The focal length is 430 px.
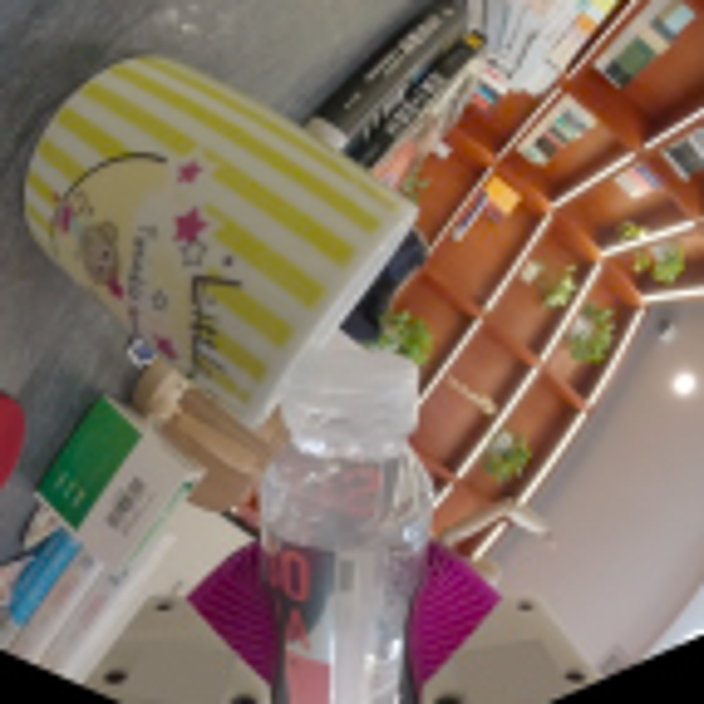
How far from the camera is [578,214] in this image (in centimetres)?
227.8

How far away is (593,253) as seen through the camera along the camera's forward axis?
213.5 centimetres

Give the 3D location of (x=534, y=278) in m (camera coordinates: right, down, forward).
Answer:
(1.018, -0.415, 2.230)

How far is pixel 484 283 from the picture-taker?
2301 mm

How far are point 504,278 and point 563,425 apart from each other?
3.080 feet

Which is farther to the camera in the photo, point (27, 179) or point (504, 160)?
point (504, 160)

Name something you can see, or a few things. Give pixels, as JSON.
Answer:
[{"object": "clear plastic bottle", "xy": [342, 553]}]

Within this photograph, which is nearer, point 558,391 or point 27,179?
point 27,179

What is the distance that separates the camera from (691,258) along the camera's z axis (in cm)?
183.5

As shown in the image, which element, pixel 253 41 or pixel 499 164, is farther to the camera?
pixel 499 164

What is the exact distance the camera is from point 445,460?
2.316m

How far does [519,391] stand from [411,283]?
0.821m

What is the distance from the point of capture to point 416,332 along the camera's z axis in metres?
2.127

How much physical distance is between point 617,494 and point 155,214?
2.349 meters

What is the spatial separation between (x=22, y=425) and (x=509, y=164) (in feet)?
8.223

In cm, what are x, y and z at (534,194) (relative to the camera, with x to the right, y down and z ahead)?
(101.1, -87.3, 211.7)

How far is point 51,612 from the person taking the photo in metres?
0.225

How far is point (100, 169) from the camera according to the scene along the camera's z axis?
0.261 ft
